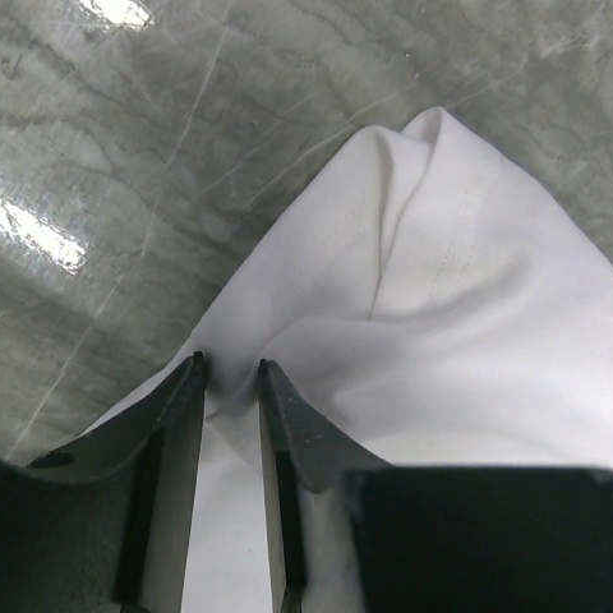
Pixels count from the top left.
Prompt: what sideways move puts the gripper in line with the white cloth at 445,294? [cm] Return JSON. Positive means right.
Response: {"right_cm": 6.6}

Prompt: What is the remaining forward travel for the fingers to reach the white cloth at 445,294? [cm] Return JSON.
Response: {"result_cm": 2.2}

